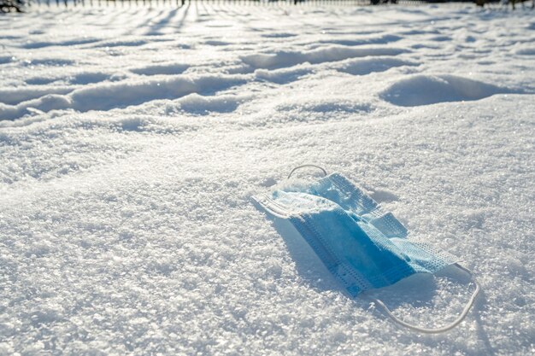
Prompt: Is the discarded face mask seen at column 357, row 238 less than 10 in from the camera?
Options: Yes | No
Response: No

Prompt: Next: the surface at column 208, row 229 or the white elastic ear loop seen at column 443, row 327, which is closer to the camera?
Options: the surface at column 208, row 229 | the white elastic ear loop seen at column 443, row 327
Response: the white elastic ear loop seen at column 443, row 327

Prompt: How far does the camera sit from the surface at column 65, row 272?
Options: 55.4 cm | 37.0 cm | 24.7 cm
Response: 55.4 cm

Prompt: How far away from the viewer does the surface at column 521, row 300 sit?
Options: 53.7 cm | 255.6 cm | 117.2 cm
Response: 53.7 cm

